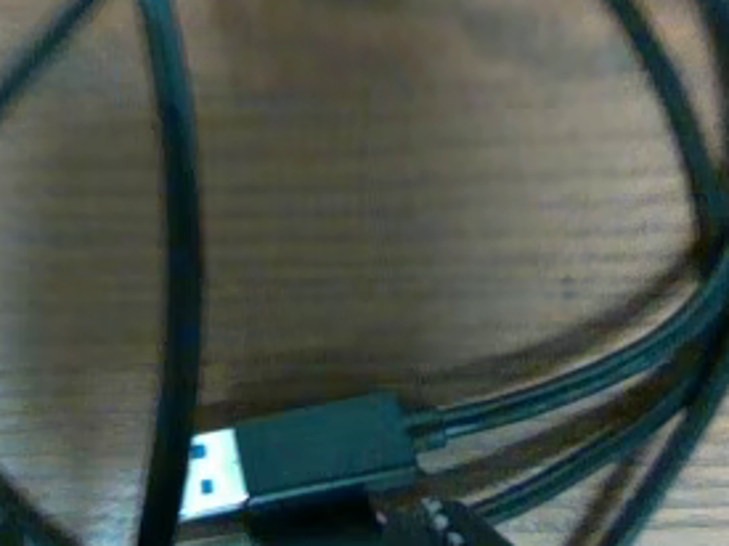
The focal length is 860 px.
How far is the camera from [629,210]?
0.158 meters

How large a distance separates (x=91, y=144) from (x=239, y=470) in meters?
0.059

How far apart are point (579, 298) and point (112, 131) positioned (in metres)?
0.084

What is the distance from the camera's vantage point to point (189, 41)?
0.145 metres

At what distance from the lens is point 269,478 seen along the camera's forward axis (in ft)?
0.438

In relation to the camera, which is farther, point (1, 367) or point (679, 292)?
point (679, 292)

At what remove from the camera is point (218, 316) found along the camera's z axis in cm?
14.4

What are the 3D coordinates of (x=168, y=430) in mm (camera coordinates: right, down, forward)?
(-33, 26, 141)

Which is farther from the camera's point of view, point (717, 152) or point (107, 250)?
point (717, 152)

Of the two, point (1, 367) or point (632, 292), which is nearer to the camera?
point (1, 367)

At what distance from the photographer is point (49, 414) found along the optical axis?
137 mm

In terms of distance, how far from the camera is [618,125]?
0.520 ft

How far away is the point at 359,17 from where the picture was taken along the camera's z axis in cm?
15.1

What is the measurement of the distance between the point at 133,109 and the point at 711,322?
0.344ft

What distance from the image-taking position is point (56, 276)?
13.8 cm

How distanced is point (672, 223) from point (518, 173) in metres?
0.028

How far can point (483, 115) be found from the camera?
0.154 meters

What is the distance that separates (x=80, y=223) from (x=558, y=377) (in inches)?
3.33

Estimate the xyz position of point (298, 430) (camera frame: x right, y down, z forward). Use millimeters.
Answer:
(-11, 25, 137)

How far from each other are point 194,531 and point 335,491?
0.082 ft

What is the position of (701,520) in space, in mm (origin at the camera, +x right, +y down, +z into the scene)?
(55, 42, 158)
